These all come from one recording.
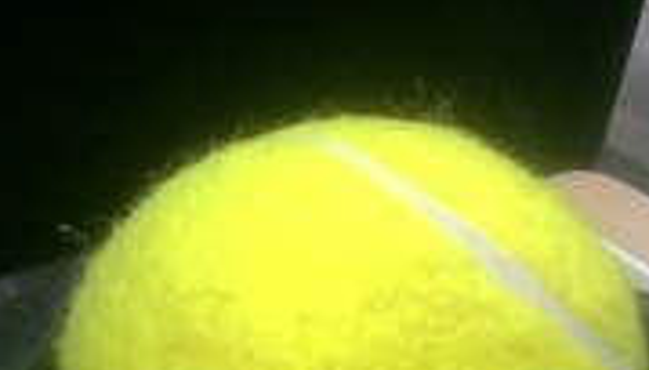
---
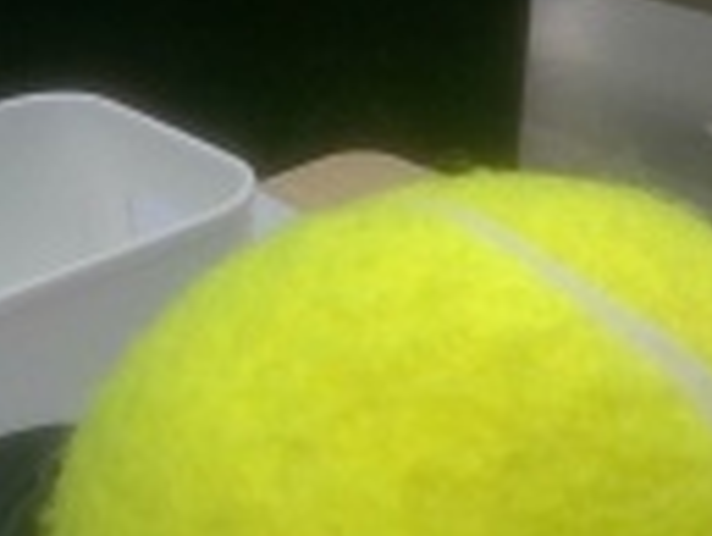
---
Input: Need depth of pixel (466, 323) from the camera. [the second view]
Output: That's 7.2cm.
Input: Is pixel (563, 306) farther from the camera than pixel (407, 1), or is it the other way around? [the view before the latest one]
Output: Pixel (407, 1) is farther.
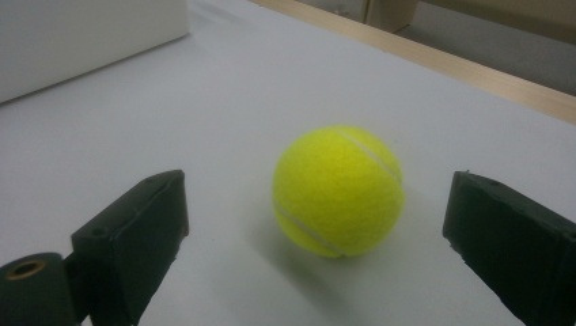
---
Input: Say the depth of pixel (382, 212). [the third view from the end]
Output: Roughly 7.3cm.
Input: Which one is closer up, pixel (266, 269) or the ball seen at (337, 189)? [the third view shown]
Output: It's the ball seen at (337, 189).
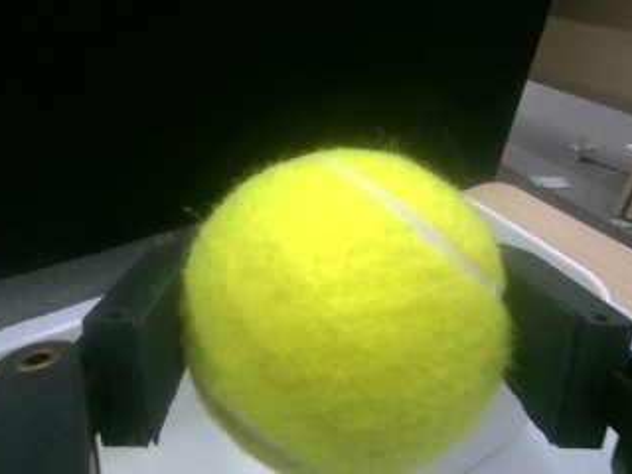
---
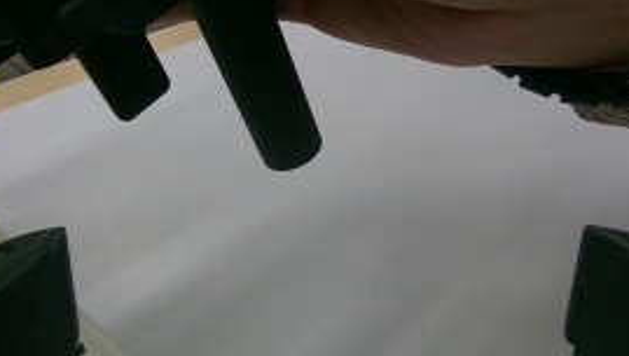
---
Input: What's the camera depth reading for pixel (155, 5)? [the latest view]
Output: The depth is 10.5cm.
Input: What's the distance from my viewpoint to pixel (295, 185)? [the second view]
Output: Maybe 56.2cm.
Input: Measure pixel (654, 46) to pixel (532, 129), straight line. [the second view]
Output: Around 43.7cm, point to point.
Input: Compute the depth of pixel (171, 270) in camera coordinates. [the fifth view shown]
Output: The camera is 26.9cm from pixel (171, 270).
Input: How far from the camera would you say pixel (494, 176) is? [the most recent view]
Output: About 35.9cm from the camera.
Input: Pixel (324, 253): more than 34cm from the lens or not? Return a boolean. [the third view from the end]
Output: false
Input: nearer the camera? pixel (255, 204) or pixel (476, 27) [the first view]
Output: Closer: pixel (255, 204)
